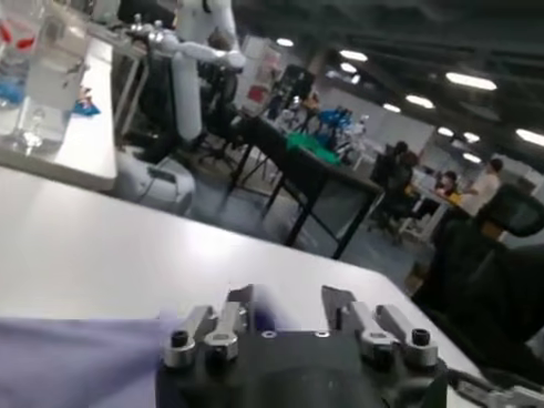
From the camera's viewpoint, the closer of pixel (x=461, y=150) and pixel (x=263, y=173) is pixel (x=263, y=173).
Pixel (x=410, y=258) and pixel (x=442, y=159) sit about 2.4 m from each other.
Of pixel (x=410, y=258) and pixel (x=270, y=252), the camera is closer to pixel (x=270, y=252).
